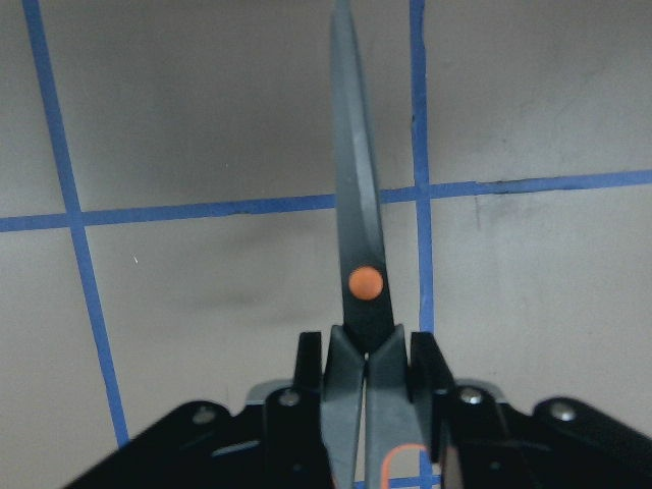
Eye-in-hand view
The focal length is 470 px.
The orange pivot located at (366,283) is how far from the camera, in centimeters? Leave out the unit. 14
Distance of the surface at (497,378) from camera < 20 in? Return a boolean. True
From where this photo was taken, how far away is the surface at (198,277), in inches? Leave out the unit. 13
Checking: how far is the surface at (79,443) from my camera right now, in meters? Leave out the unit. 0.36
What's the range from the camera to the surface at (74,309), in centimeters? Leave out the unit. 33
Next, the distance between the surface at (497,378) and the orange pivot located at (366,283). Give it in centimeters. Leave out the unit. 25
